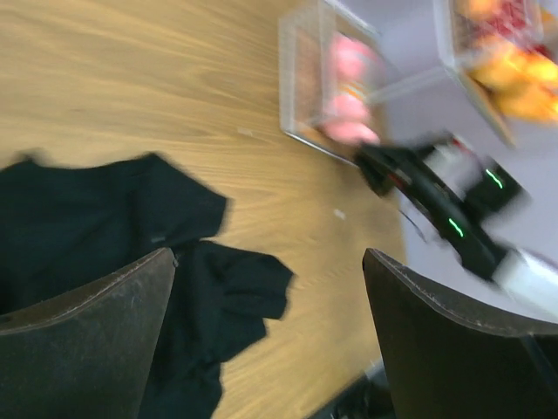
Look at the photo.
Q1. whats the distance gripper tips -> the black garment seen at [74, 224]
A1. 8.1 in.

